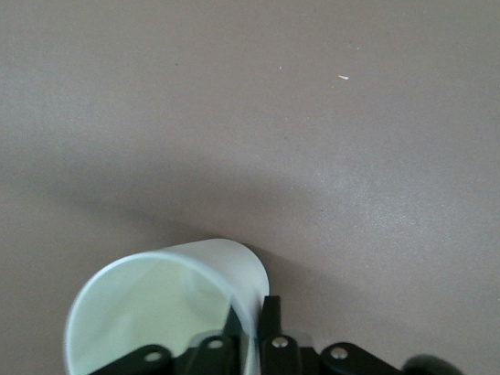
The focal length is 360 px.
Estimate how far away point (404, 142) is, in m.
0.217
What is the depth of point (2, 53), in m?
0.224
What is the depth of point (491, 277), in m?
0.212
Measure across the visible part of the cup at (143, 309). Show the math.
Physical size ≈ 7.3 cm
Edges: (74, 301), (256, 323)
Size in the image = √((256 - 74)² + (323 - 301)²) = 183 px
